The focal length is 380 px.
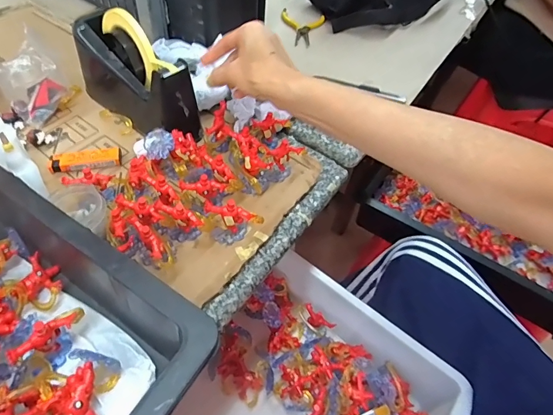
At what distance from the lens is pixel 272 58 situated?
0.346m

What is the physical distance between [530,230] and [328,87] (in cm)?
18.1

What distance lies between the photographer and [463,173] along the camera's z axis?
29.9 cm

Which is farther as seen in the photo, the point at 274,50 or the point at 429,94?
the point at 429,94

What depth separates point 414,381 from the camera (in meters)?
0.546

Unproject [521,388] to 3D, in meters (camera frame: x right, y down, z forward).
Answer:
(0.264, 0.195, 0.469)

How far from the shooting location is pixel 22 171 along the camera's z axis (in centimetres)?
34.0

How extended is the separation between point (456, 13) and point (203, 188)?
68.9cm

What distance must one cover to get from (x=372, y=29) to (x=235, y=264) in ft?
1.713

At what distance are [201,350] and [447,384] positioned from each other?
387 mm

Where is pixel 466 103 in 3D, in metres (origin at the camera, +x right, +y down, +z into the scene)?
(0.630, -0.353, 1.337)

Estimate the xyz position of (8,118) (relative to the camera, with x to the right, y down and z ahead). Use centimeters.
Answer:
(-34.5, -11.4, 45.3)

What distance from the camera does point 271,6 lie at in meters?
0.713

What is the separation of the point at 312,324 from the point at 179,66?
409 mm

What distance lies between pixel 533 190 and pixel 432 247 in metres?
0.303

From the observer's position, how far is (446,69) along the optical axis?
1.554 meters

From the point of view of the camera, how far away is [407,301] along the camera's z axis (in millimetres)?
550

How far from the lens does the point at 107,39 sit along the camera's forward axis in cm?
44.8

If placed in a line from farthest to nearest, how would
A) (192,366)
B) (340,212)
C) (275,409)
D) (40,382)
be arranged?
(340,212)
(275,409)
(40,382)
(192,366)

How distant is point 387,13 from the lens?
2.176ft

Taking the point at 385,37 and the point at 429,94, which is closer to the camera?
the point at 385,37

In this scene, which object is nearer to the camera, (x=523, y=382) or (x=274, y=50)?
(x=274, y=50)

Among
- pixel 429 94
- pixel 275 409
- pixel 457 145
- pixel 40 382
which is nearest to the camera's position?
pixel 40 382
